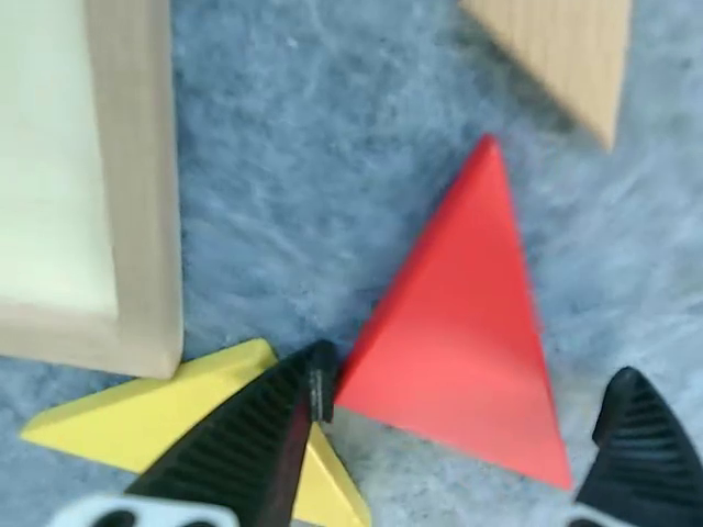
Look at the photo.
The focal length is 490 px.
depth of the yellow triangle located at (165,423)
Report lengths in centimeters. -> 12.0
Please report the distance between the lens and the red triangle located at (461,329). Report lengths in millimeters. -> 103
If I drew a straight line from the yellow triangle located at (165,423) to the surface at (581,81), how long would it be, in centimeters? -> 11.4
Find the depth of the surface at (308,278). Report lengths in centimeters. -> 10.9
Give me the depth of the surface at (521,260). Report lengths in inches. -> 3.7
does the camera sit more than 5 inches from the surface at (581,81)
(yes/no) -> No
